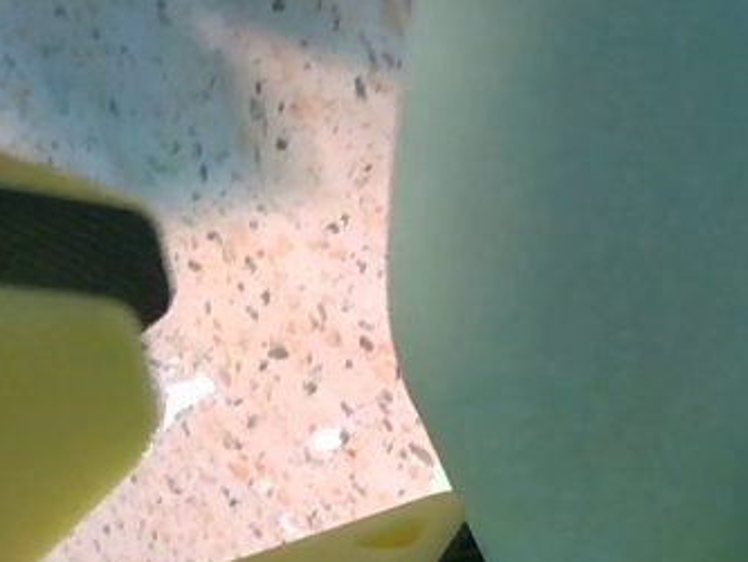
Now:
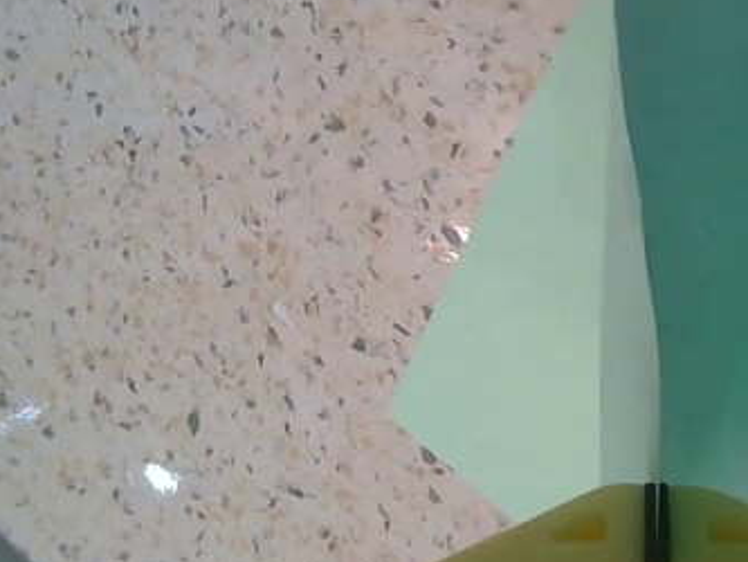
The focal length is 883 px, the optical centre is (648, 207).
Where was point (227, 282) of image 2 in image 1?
[232, 500]
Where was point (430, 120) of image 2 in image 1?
[365, 343]
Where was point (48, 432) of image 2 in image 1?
out of view
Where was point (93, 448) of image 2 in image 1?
out of view
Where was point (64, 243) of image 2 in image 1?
hidden
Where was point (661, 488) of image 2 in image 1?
on the gripper
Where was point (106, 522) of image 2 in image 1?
out of view
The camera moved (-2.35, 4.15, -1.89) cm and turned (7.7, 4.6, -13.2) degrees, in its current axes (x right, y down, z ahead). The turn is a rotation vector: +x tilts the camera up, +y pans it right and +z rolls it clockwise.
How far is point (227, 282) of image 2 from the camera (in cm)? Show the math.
Match in image 1: (232, 500)
Lens distortion: small
With the camera's turn undone = (232, 500) rotated by (-7.7, -4.6, 13.2) degrees = (41, 531)
Disparity in y = 531 - 282 = 249 px
Pixels from centre = 531 - 207 = 324 px
Depth = (focal length · move down - pixels from centre · move ahead) / disparity = (883 · 4.15 - 324 · (-1.89)) / 249 = (3664.45 - (-612.36)) / 249 = 4276.81 / 249 = 17.2 cm
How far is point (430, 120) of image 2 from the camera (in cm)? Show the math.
Match in image 1: (365, 343)
Lens distortion: small
With the camera's turn undone = (365, 343) rotated by (-7.7, -4.6, 13.2) degrees = (237, 391)
Disparity in y = 391 - 120 = 271 px
Pixels from centre = 391 - 207 = 184 px
Depth = (focal length · move down - pixels from centre · move ahead) / disparity = (883 · 4.15 - 184 · (-1.89)) / 271 = (3664.45 - (-347.76)) / 271 = 4012.21 / 271 = 14.8 cm
